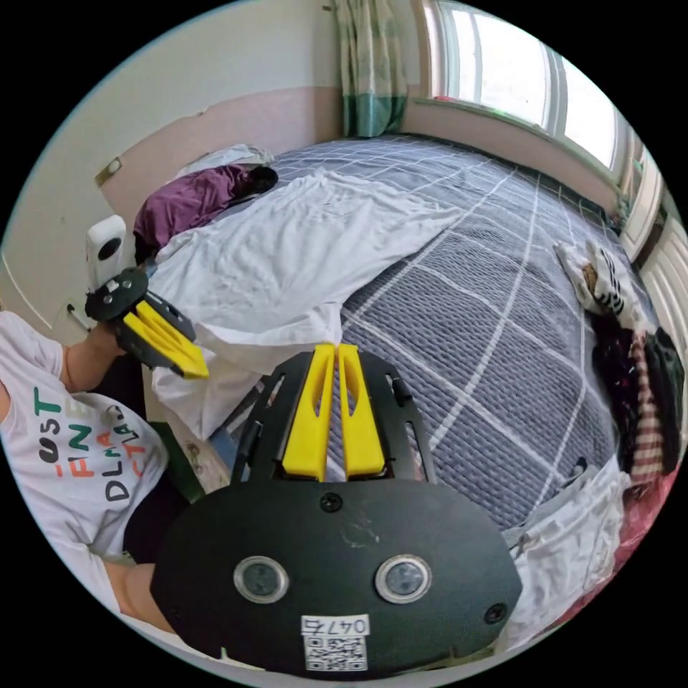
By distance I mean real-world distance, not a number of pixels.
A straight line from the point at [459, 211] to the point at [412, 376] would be 0.518 metres long.
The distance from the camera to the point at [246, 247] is 0.411 metres.
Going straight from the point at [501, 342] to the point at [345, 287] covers 0.265 metres.
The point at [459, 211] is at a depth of 0.434 metres.
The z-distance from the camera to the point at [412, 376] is 0.248 metres.
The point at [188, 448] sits 0.240 metres from the camera.
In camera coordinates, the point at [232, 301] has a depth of 0.335 metres.
